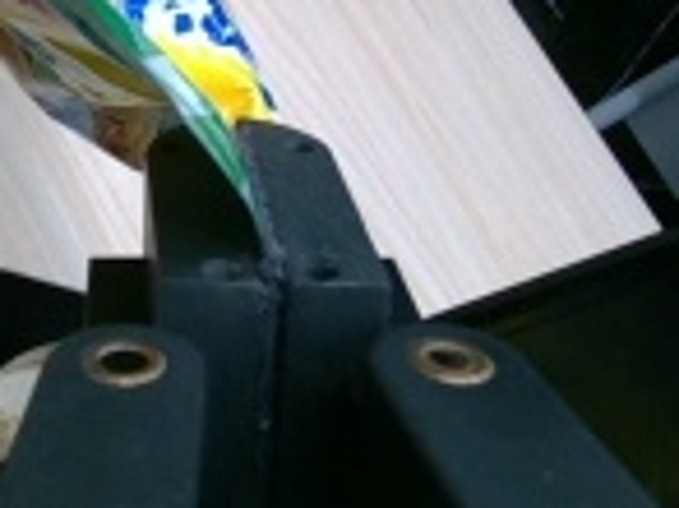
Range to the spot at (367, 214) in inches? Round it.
15

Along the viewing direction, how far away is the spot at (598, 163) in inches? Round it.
23

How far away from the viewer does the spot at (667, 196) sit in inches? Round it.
71

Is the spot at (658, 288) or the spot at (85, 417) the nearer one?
spot at (85, 417)

